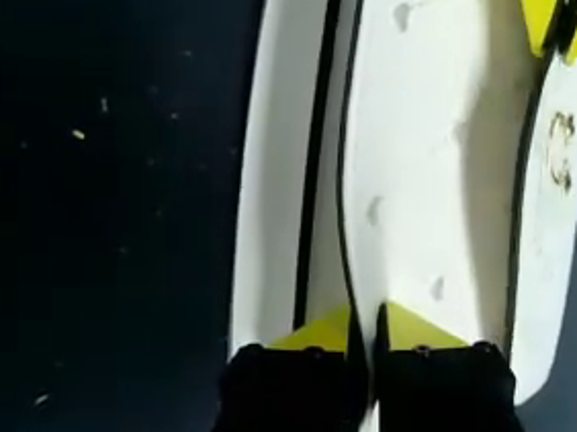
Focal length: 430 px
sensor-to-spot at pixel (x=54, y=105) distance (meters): 0.10
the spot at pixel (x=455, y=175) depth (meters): 0.12
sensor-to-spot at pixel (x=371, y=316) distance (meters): 0.11
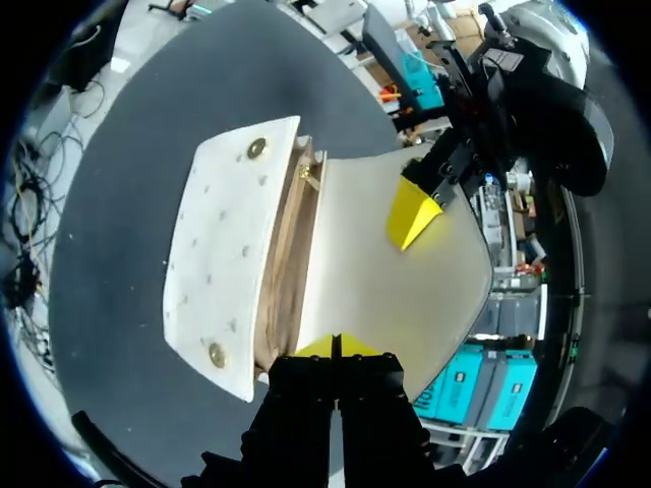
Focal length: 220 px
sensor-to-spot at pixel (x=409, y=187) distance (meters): 0.11
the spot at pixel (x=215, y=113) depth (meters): 0.21
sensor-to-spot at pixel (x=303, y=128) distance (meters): 0.34
